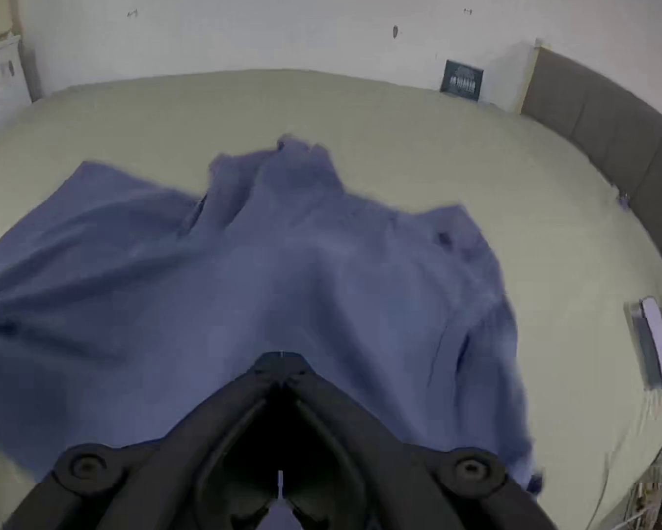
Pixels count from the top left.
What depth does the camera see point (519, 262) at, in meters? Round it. 0.30 m or so.
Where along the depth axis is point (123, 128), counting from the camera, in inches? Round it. Roughly 15 in.
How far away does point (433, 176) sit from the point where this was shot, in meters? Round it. Roughly 0.39 m from the viewpoint.
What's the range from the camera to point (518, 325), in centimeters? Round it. Looks like 25 cm.
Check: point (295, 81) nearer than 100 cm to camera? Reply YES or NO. YES
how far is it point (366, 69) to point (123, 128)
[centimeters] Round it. Just about 83 cm.
